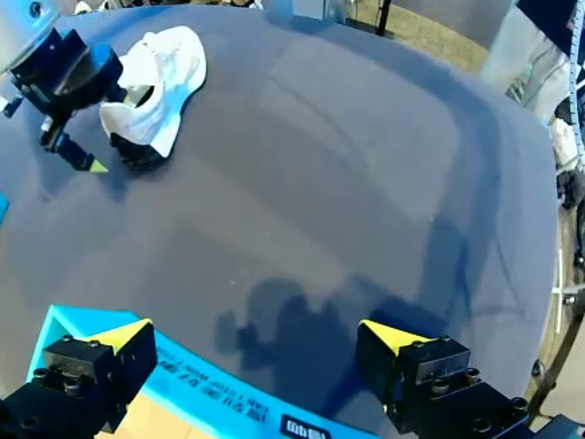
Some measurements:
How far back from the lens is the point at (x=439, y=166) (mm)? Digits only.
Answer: 380
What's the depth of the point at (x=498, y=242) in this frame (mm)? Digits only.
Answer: 342
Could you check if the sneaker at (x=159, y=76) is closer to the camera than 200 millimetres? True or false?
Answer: false
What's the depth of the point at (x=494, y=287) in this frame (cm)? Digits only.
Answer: 32.2
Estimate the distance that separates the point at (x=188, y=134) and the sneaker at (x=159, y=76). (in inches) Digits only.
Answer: 4.0
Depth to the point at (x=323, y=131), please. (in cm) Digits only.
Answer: 39.7
